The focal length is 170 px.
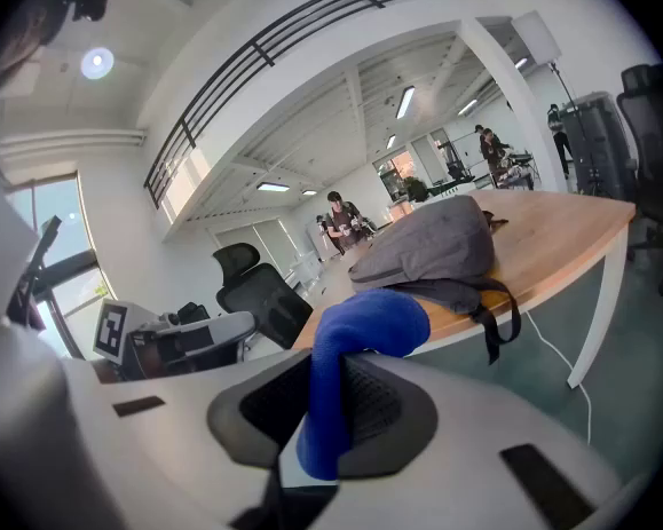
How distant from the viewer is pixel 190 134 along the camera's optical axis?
1.681 m

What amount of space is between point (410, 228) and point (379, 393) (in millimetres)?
405

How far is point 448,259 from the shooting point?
0.321 metres

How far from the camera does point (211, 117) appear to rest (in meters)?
1.571

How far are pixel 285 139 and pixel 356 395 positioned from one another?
3.314 m

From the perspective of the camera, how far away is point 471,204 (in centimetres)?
37.2

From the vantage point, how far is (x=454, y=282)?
0.330 m

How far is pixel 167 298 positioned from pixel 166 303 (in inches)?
4.05

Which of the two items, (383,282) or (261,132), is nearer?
(383,282)

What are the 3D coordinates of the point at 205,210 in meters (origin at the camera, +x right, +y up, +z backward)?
(-2.668, 1.175, -3.083)

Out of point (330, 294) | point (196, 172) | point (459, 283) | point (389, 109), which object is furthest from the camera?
point (389, 109)

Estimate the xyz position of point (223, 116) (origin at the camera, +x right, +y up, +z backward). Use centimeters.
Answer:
(-127.8, 180.8, -148.0)

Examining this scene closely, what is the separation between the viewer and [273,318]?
87.6cm

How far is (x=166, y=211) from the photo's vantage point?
2.124m

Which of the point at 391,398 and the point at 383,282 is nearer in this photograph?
the point at 391,398

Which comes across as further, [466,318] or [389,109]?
[389,109]

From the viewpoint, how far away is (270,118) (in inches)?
60.71

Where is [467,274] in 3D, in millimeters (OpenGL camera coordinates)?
(283, -19, -311)

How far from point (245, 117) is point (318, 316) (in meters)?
2.231

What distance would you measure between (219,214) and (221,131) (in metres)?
2.685

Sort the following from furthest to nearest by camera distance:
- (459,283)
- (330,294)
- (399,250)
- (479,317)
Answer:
(330,294)
(399,250)
(459,283)
(479,317)

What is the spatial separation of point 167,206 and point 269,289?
9.187ft

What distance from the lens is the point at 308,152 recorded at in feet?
11.059
